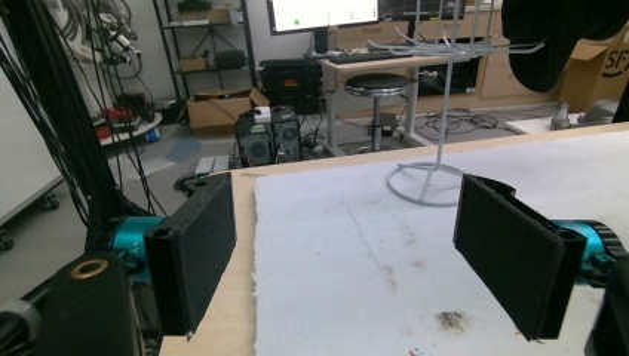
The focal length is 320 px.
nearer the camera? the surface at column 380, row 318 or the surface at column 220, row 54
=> surface at column 380, row 318
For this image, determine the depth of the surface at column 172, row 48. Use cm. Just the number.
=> 296.9
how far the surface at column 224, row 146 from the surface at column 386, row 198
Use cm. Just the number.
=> 211.5
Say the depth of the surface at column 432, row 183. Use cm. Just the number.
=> 51.9
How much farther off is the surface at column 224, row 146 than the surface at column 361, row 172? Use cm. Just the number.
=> 186.8
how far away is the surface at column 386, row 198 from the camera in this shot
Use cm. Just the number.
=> 48.8
